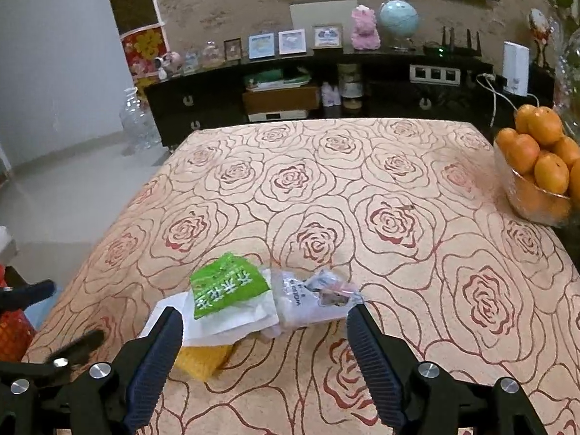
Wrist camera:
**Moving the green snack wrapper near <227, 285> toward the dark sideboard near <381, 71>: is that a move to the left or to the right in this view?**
right

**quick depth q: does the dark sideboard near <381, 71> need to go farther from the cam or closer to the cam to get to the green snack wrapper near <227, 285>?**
closer

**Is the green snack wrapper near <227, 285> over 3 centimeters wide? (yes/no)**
yes

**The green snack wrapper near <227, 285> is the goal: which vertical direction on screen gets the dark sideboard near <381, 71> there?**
down

